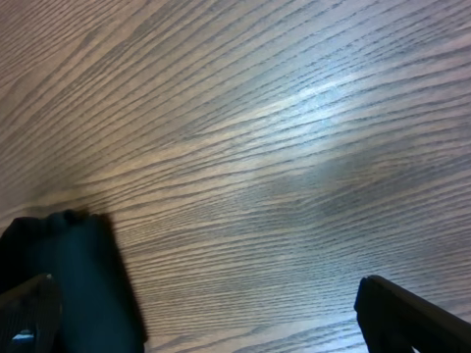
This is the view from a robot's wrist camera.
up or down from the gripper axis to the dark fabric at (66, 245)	down
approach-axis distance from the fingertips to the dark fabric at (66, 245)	0.143 m
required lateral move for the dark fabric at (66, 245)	left
